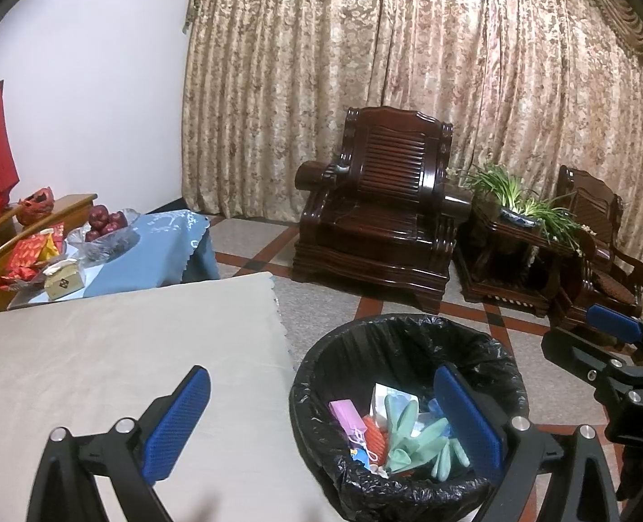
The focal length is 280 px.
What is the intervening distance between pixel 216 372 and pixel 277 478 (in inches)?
7.36

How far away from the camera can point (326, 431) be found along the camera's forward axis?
0.26m

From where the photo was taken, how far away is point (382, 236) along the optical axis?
126.6 cm

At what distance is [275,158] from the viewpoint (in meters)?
2.12

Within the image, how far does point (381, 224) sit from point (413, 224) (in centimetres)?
21.4

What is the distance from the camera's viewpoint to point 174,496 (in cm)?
19.2

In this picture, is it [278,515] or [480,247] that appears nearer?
[278,515]

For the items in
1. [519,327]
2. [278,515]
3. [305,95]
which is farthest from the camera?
[305,95]

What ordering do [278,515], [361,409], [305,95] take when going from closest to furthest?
1. [278,515]
2. [361,409]
3. [305,95]

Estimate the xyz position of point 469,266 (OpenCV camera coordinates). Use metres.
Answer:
(0.880, 0.015, 1.475)

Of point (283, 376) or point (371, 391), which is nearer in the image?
point (283, 376)

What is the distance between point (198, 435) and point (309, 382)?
0.17 metres

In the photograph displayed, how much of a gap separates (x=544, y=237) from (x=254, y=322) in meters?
1.53

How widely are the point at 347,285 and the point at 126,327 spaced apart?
3.950 ft

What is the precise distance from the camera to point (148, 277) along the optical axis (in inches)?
23.03

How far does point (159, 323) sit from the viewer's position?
0.44m

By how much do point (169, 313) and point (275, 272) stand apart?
110.9 centimetres

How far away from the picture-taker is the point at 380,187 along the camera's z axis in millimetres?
1717

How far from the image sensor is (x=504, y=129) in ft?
4.71

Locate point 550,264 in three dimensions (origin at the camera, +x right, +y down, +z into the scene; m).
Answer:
(1.449, -0.019, 1.311)

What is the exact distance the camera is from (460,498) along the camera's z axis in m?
0.17

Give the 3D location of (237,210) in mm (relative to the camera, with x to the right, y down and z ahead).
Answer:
(-747, -462, 2371)

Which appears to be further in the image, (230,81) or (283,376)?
(230,81)
